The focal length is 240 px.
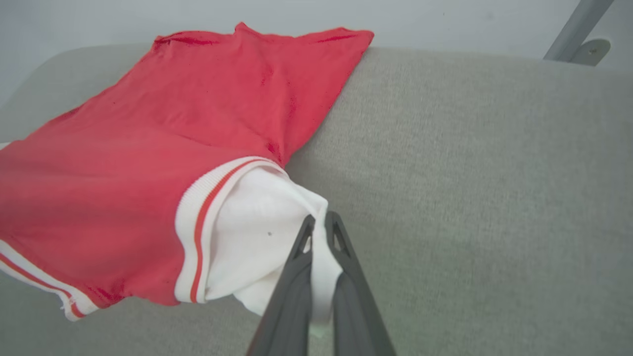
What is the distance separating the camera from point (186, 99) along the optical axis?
0.304 m

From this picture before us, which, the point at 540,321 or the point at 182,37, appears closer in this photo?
the point at 540,321

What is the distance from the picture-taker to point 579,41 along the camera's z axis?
347mm

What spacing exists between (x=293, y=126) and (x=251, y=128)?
0.147 feet

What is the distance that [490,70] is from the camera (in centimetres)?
25.0

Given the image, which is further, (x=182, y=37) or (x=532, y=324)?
(x=182, y=37)

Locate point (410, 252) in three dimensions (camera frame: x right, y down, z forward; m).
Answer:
(0.075, 0.060, 0.193)

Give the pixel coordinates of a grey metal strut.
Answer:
[576,29]

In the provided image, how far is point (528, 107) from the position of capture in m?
0.226

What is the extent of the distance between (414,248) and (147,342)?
0.246 meters

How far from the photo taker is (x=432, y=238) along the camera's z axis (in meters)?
0.194

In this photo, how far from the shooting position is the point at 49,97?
40.3cm

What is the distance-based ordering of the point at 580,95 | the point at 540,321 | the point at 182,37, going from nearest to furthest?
the point at 540,321 < the point at 580,95 < the point at 182,37

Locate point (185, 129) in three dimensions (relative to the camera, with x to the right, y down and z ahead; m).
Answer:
(-0.143, -0.052, 0.268)

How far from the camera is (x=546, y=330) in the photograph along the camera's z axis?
0.525 ft

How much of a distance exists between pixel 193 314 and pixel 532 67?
0.407 metres

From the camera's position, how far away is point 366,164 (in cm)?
22.7

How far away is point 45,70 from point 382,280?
72.3cm
